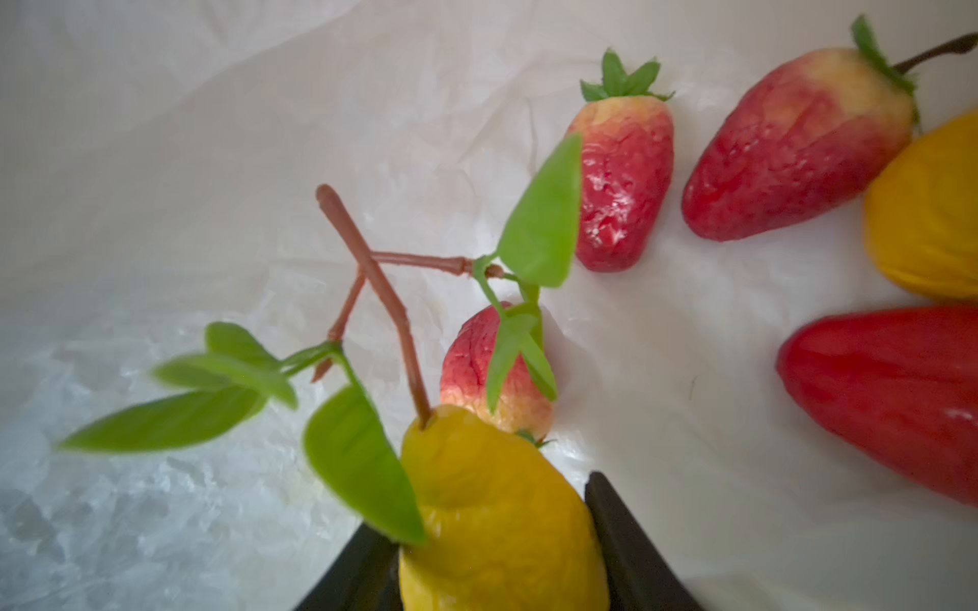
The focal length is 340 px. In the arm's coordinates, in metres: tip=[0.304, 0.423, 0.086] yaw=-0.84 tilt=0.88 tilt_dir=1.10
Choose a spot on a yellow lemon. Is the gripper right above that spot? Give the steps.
Yellow lemon: pixel (492, 476)
Spot straight below the gripper: (495, 493)
Offset right in the picture ≈ 0.009 m
Offset up in the picture ≈ 0.007 m
Picture right, in the arm's axes = (cos(yaw), sin(yaw)) = (cos(-0.84), sin(-0.84)) = (0.667, -0.745)
Picture up, in the arm's axes = (-sin(yaw), cos(yaw)) = (0.745, 0.667)
Move = offset right × picture right + offset up × picture up = 0.009 × (0.667, -0.745) + 0.007 × (0.745, 0.667) = (0.011, -0.002) m
Target = tip + move = (0.304, 0.423) + (0.011, -0.002) = (0.315, 0.421) m
Distance to move = √(0.011² + (-0.002)²) = 0.011 m
Lined up (within 0.02 m)? 0.011 < 0.02, so yes
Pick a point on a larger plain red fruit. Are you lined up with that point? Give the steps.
Larger plain red fruit: pixel (889, 396)
Spot straight below the gripper: (495, 493)
Offset right in the picture ≈ 0.109 m
Offset up in the picture ≈ 0.024 m
Picture right, in the arm's axes = (cos(yaw), sin(yaw)) = (cos(-0.84), sin(-0.84)) = (0.667, -0.745)
Picture up, in the arm's axes = (-sin(yaw), cos(yaw)) = (0.745, 0.667)
Move = offset right × picture right + offset up × picture up = 0.109 × (0.667, -0.745) + 0.024 × (0.745, 0.667) = (0.091, -0.065) m
Target = tip + move = (0.304, 0.423) + (0.091, -0.065) = (0.395, 0.358) m
Distance to move = √(0.091² + (-0.065)²) = 0.112 m
Lined up (within 0.02 m)? 0.112 ≥ 0.02, so no
